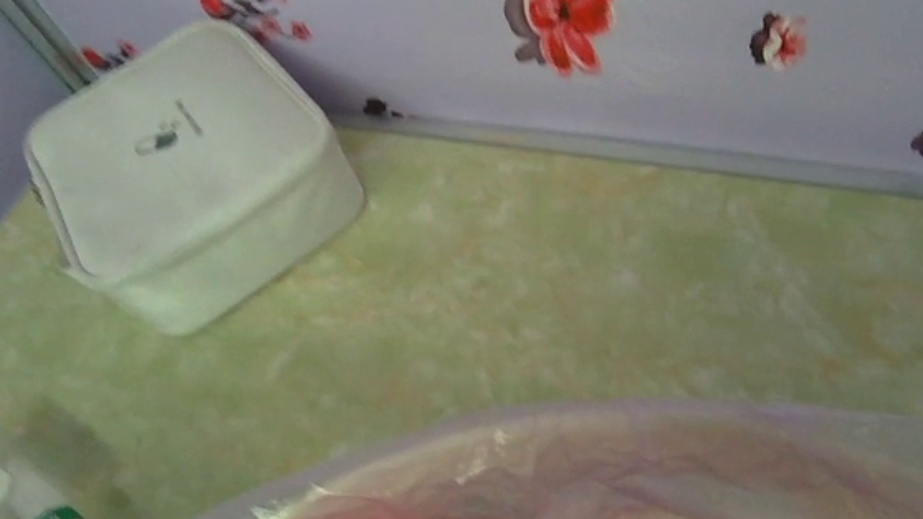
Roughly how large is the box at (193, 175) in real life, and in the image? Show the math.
Actual size ≈ 22.9 cm
Endpoints: (65, 257), (313, 101)
Size in pixels = √((313 − 65)² + (257 − 101)²) = 293 px
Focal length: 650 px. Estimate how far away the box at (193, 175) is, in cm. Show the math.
Depth = focal length × actual size ÷ size in pixels = 650 × 22.9 ÷ 293 = 50.8 cm
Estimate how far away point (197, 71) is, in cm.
57.8
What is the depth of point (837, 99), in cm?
47.3
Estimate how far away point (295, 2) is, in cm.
57.6
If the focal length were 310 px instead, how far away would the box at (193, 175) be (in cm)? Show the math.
Depth = focal length × actual size ÷ size in pixels = 310 × 22.9 ÷ 293 = 24.2 cm
